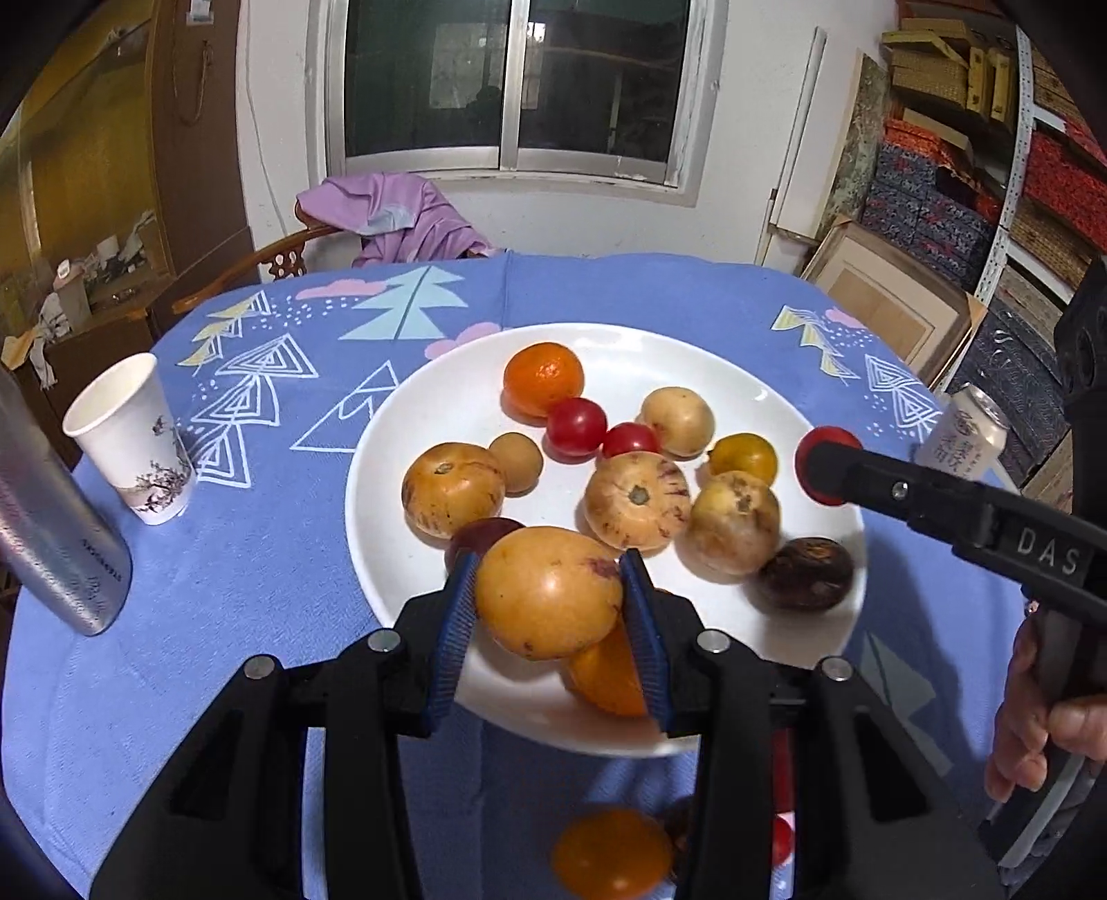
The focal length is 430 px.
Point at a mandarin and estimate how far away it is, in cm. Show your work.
Pixel: (544, 377)
Opposite edges: (515, 353), (558, 403)
Size in pixels = sqrt((558 - 515)^2 + (403 - 353)^2) = 66 px
Actual size ≈ 3.8 cm
Distance from the camera = focal length * actual size / size in pixels = 430 * 3.8 / 66 = 24.8 cm
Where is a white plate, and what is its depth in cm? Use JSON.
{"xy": [796, 514], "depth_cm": 20.7}
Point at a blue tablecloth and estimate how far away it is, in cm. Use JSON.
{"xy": [242, 554], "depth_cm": 17.5}
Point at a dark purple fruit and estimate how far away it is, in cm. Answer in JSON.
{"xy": [806, 574], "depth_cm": 15.1}
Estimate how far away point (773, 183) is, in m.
1.052
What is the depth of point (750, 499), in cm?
16.9
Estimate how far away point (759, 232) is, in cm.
119.7
